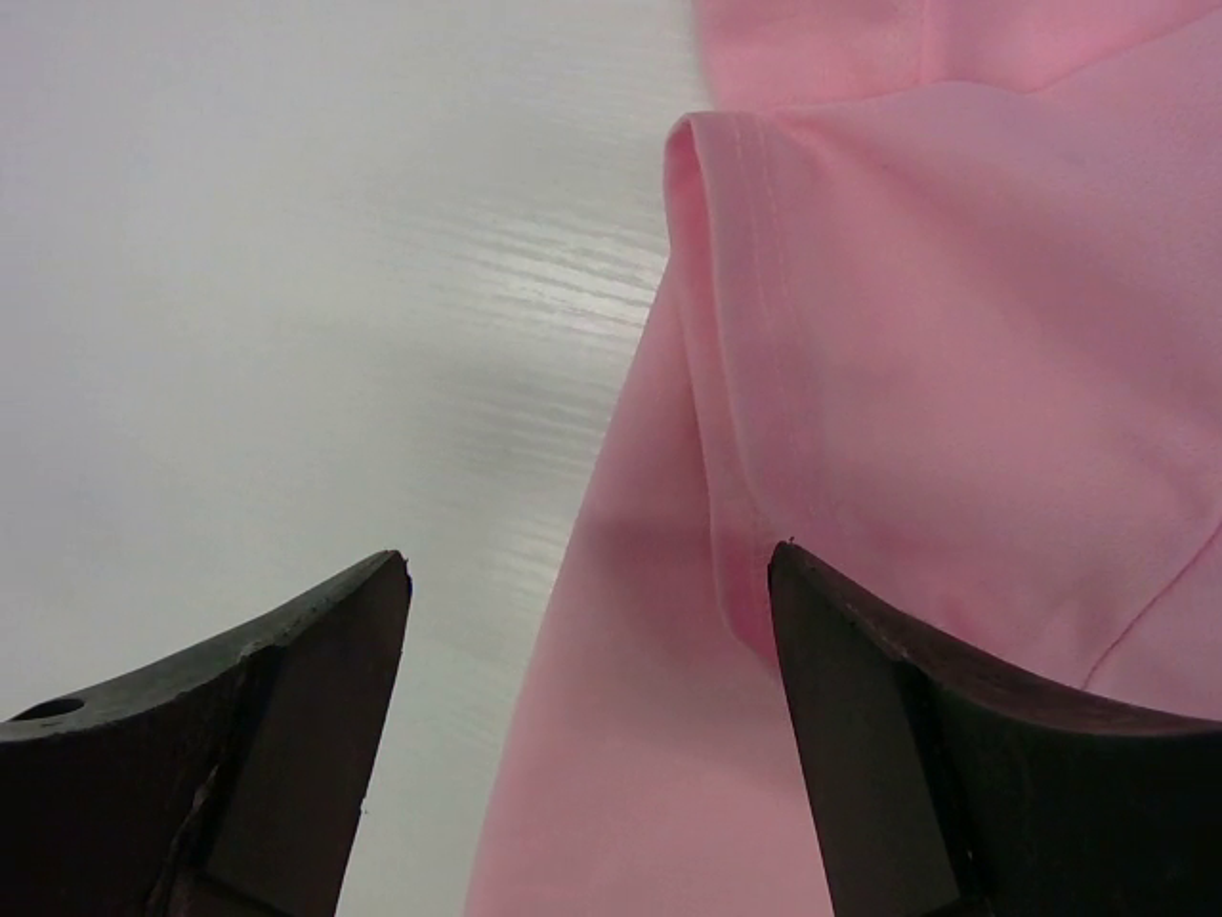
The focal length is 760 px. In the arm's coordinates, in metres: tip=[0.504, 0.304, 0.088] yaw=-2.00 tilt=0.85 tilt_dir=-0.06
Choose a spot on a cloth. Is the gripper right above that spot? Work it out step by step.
Cloth: at (930, 354)
Spot straight below the gripper: (659, 524)
Gap right in the image ~ 0.061 m
Gap up in the image ~ 0.040 m
Image right, in the arm's axes = (cos(yaw), sin(yaw)) = (cos(-2.00), sin(-2.00)) = (-0.416, -0.909)
Image up, in the arm's axes = (-sin(yaw), cos(yaw)) = (0.909, -0.416)
Move = gap right * image right + gap up * image up = 0.061 * (-0.416, -0.909) + 0.040 * (0.909, -0.416) = (0.011, -0.072) m
Goal = tip + move = (0.504, 0.304) + (0.011, -0.072) = (0.515, 0.232) m
Length of the move = sqrt(0.011**2 + (-0.072)**2) = 0.073 m
Lined up (within 0.02 m)? 0.073 >= 0.02, so no
